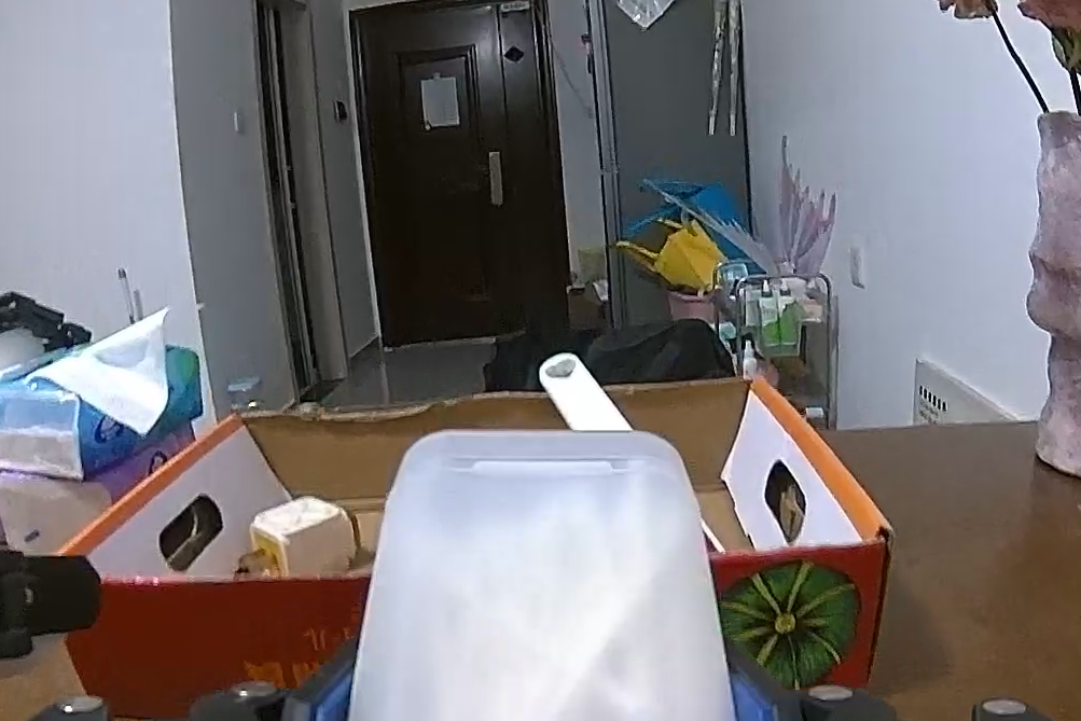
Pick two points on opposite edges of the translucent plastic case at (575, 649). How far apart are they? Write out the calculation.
Physical span: about 5.5 cm
Edges: (356, 658), (724, 644)
Span in pixels = sqrt((724 - 356)^2 + (658 - 644)^2) = 368 px
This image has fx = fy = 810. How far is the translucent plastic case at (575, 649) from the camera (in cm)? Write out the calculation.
Depth = focal length * physical span / span in pixels = 810 * 5.5 / 368 = 12.1 cm
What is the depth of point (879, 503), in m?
0.46
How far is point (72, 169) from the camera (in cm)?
239.8
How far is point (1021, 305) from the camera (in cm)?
101.1
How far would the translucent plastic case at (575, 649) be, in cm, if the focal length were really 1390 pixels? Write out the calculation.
Depth = focal length * physical span / span in pixels = 1390 * 5.5 / 368 = 20.8 cm
